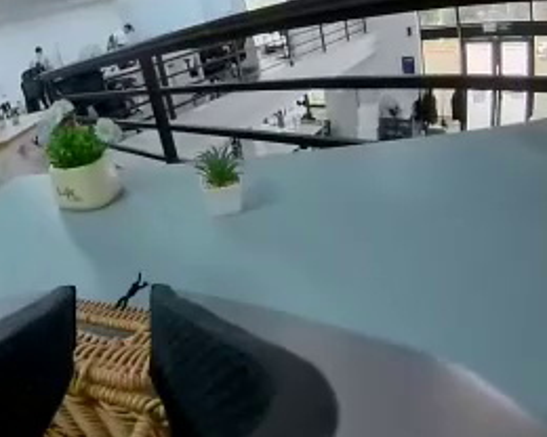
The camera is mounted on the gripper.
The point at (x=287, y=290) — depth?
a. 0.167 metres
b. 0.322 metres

b

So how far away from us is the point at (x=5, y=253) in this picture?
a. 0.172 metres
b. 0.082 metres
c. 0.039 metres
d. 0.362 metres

d

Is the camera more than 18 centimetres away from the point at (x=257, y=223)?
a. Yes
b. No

a

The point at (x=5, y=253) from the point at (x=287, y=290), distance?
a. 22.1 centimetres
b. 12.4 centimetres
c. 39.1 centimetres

c

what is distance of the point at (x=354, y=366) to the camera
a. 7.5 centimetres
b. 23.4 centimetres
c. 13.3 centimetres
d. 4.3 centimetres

b

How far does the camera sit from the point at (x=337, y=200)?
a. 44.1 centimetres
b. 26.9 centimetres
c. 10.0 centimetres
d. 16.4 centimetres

a

